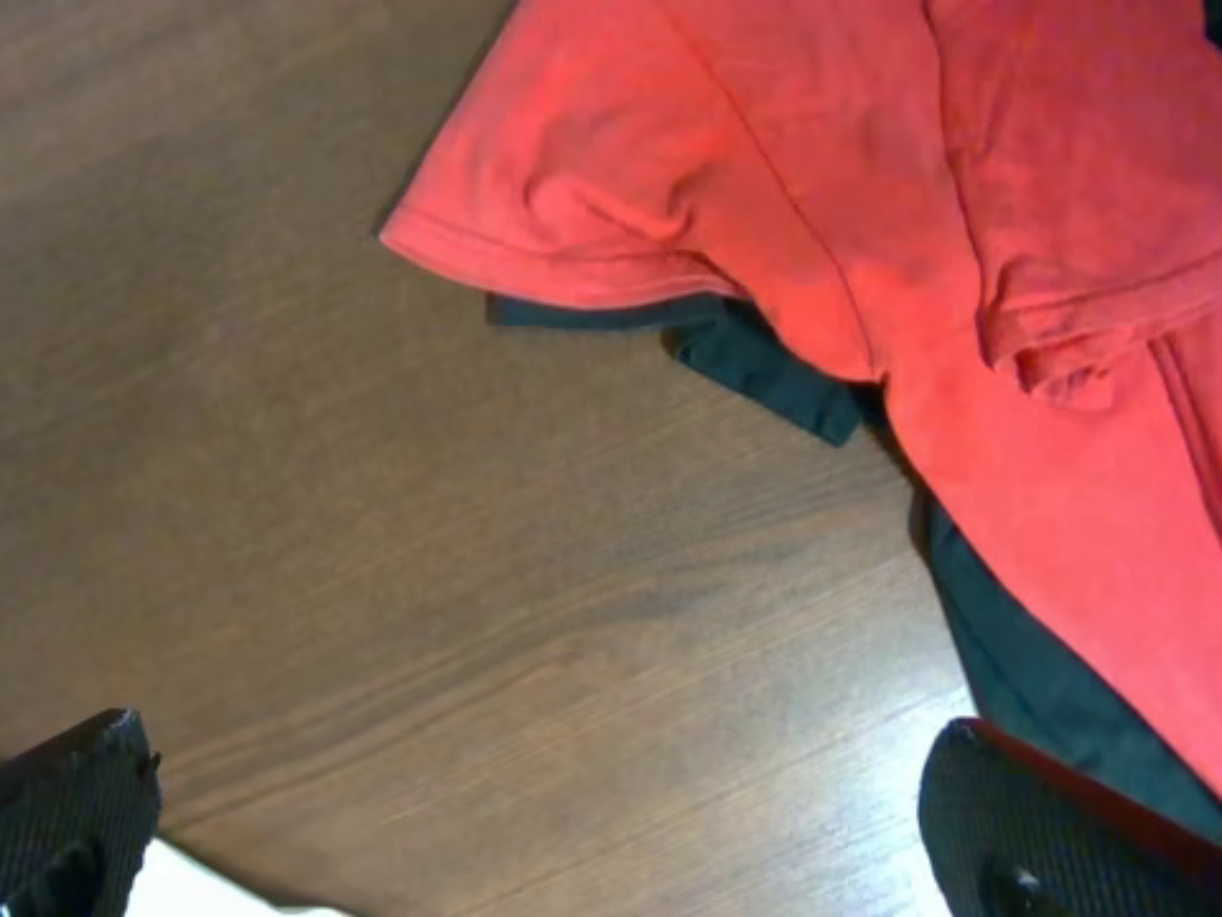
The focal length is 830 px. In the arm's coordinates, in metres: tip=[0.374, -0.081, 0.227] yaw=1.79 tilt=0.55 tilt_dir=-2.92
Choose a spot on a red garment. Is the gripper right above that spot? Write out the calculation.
Red garment: at (989, 187)
Going straight down, the gripper lands at: (538, 613)
Gap right in the image ≈ 0.179 m
Gap up in the image ≈ 0.170 m
Image right, in the arm's axes = (cos(yaw), sin(yaw)) = (cos(1.79), sin(1.79)) = (-0.217, 0.976)
Image up, in the arm's axes = (-sin(yaw), cos(yaw)) = (-0.976, -0.217)
Move = gap right × image right + gap up × image up = 0.179 × (-0.217, 0.976) + 0.170 × (-0.976, -0.217) = (-0.205, 0.138) m
New position = tip + move = (0.374, -0.081) + (-0.205, 0.138) = (0.169, 0.057) m
Length of the move = √((-0.205)² + 0.138²) = 0.247 m
Lined up (within 0.02 m)? 0.247 ≥ 0.02, so no
